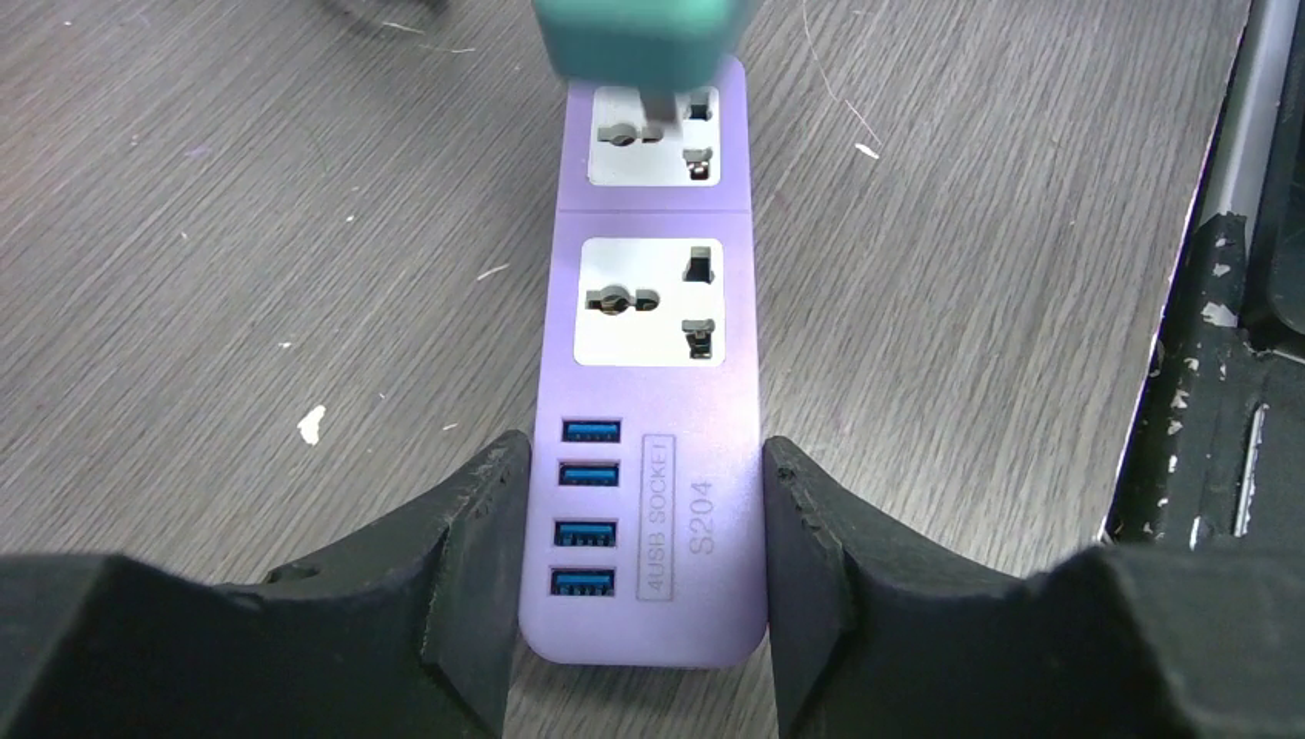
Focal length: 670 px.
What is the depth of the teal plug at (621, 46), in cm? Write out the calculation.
Actual size ≈ 2.5 cm
Opposite edges: (545, 46), (734, 46)
Apparent size = 734 - 545 = 189 px
Distance from the camera = focal length · actual size / apparent size = 670 · 2.5 / 189 = 8.9 cm
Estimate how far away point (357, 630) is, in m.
0.061
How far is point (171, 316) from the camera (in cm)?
19.0
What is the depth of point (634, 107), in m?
0.176
